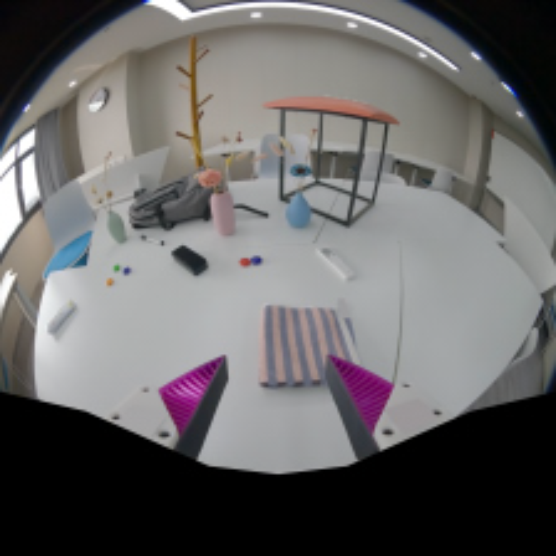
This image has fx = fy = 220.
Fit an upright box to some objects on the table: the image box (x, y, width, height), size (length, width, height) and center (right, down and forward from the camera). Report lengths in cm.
striped cloth: [258, 305, 92, 82], [17.7, 17.2, 2.6], [5.2, 13.3, 42.4] cm

